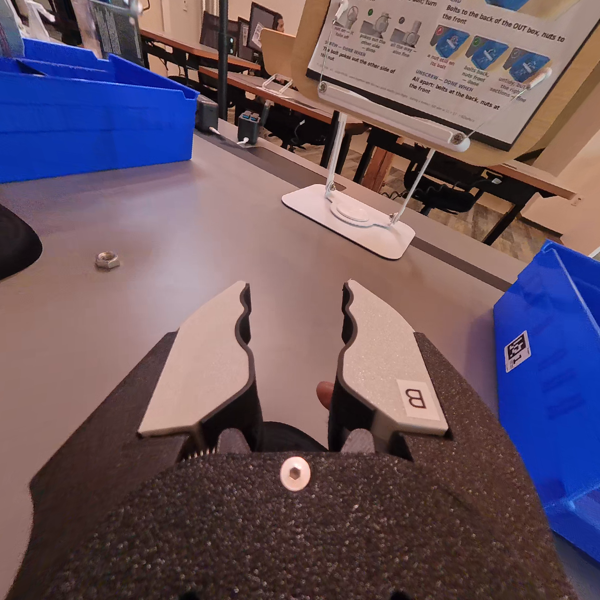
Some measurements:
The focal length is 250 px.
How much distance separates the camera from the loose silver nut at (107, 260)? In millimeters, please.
Around 229 millimeters.
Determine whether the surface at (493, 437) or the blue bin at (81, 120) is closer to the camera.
The nearer one is the surface at (493, 437).
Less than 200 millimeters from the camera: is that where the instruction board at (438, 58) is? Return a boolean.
false
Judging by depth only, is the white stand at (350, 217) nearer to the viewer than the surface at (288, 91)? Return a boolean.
true
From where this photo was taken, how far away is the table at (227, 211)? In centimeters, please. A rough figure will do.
Looks like 36 centimeters.
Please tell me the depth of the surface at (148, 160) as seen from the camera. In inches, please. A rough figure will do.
Depth: 16 inches.
